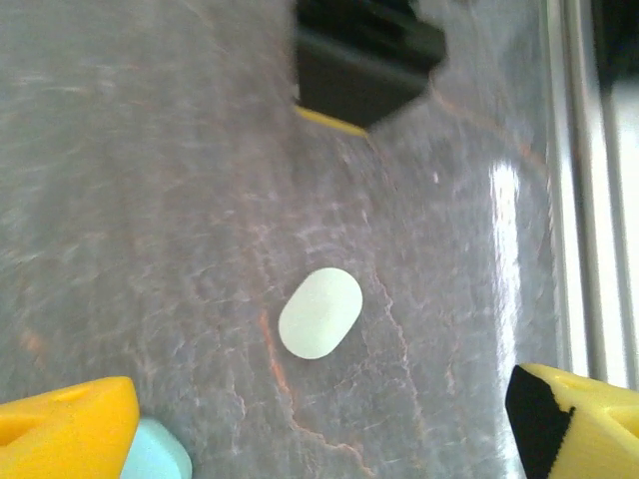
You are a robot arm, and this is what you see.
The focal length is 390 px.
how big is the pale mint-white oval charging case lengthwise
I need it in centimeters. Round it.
About 6 cm
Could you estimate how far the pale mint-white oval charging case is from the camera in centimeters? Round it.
About 24 cm
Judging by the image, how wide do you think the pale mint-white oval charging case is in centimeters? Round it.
About 4 cm
